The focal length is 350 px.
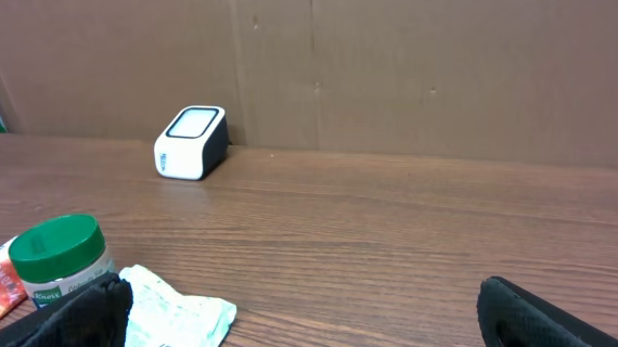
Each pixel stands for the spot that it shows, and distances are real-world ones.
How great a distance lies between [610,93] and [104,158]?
0.851 meters

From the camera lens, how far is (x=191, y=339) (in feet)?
0.932

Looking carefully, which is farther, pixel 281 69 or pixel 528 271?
pixel 281 69

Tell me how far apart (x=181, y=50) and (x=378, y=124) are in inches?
15.31

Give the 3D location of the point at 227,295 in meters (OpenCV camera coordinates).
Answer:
(-0.080, 0.119, 0.346)

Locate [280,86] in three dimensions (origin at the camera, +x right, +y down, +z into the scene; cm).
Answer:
(-5.1, -15.6, 62.7)

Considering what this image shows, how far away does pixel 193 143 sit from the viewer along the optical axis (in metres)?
0.554

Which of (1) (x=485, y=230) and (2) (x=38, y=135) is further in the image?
(2) (x=38, y=135)

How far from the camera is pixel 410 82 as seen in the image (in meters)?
0.565

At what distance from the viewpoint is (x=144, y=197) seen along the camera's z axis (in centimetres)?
52.9

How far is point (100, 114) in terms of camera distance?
774mm

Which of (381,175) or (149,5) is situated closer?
(381,175)

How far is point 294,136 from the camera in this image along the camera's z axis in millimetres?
663

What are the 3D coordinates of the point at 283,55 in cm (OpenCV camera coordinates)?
(-4.4, -20.3, 60.1)

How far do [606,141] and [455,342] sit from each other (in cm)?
44.8

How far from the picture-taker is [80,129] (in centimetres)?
81.2

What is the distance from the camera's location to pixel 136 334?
28.7 cm

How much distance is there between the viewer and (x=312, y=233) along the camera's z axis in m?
0.430

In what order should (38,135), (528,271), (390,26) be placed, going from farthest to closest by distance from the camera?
(38,135) > (390,26) > (528,271)

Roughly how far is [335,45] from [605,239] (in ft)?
1.455

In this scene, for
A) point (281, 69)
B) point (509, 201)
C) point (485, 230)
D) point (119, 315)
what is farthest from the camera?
point (281, 69)

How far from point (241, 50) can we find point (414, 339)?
1.722 ft

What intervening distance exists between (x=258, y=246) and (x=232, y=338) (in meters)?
0.123
